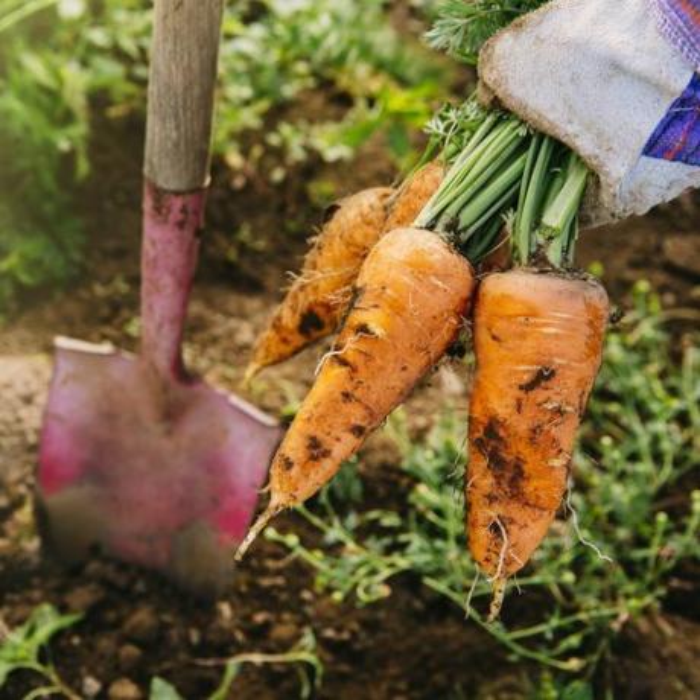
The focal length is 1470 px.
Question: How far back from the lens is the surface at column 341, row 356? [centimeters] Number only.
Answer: 80.4

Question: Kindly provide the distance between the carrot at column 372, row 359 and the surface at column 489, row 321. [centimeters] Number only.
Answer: 6.7

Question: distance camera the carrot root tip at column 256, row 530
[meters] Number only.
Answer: 0.791

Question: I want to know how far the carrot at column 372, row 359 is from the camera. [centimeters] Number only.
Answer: 79.9

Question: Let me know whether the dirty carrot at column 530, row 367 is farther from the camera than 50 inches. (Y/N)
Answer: N

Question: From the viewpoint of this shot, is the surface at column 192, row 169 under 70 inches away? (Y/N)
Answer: Y

